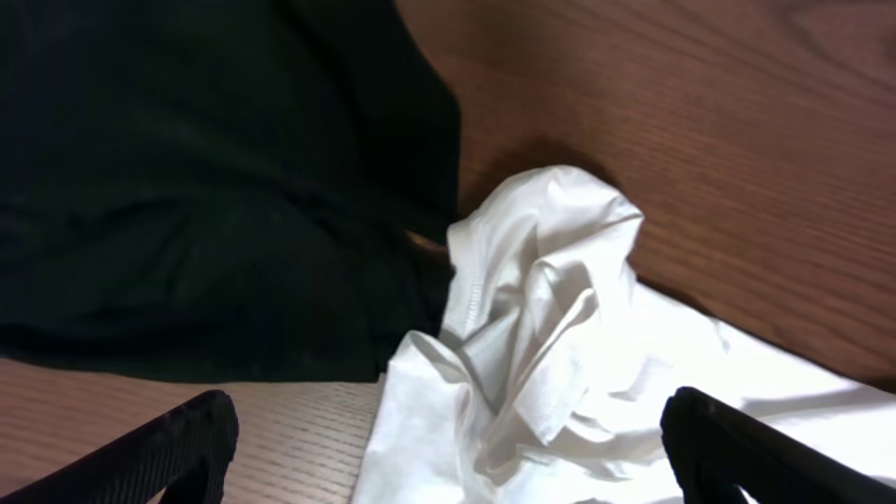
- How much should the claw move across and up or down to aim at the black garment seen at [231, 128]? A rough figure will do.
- 12 cm left, 3 cm up.
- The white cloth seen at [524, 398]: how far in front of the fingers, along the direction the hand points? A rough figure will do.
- About 13 cm.
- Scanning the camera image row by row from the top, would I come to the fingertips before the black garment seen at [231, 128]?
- No.
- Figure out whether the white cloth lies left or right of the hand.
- Right.
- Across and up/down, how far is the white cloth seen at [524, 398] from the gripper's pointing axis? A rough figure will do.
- 4 cm right, 12 cm down.
